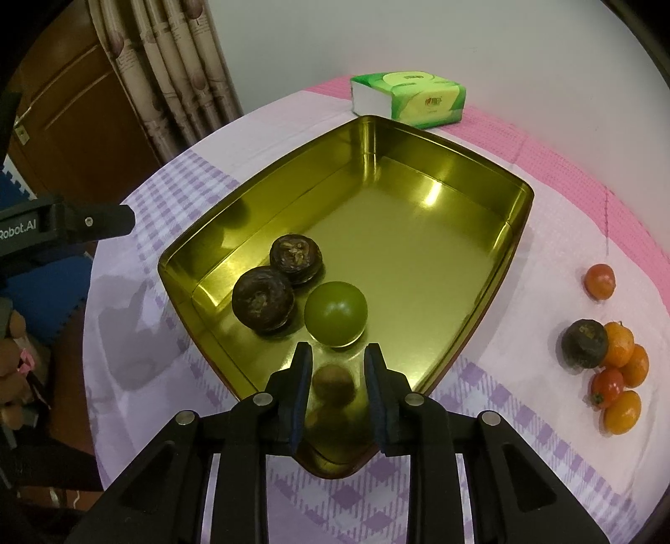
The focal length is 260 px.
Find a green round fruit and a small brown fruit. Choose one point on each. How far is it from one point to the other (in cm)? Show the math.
Green round fruit: pixel (336, 313), depth ≈ 13.4 cm
Small brown fruit: pixel (332, 384), depth ≈ 14.7 cm
Gap in the image plane ≈ 4.5 cm
Depth gap = 14.7 - 13.4 = 1.3 cm
Distance = √(gap in the image plane² + depth gap²) = √(4.5² + 1.3²) = 4.7 cm
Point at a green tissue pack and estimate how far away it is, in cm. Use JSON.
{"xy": [411, 98], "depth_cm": 23.6}
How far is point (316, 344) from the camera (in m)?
0.160
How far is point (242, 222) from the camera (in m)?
0.194
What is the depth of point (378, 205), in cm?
21.3
